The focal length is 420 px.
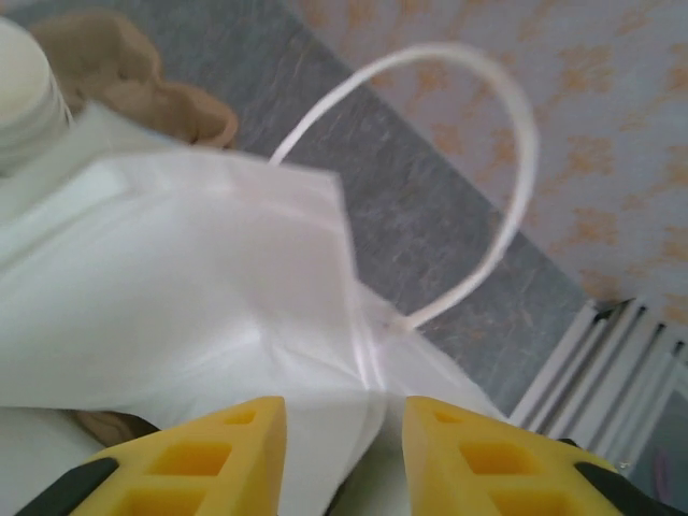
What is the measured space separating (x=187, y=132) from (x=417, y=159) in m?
0.279

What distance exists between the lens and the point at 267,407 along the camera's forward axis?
83 millimetres

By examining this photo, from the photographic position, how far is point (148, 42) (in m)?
0.399

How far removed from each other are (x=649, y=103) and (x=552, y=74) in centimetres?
9.7

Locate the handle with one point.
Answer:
(524, 182)

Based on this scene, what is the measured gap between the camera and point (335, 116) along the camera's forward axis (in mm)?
529

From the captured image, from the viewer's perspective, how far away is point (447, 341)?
1.462 ft

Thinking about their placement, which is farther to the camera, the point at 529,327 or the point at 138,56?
the point at 529,327

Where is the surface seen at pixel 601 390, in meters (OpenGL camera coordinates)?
(0.292, -0.146, -0.466)

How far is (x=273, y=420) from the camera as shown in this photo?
8.0 cm

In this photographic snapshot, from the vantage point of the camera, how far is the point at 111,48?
412 mm

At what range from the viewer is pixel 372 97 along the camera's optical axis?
0.557m

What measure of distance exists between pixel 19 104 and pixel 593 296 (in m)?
0.641

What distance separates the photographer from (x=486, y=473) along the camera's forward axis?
0.071 m

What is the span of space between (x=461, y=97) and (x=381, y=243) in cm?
23.0

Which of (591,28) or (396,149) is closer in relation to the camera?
(591,28)

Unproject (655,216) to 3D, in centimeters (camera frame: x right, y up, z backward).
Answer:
(34.3, 4.6, -45.4)
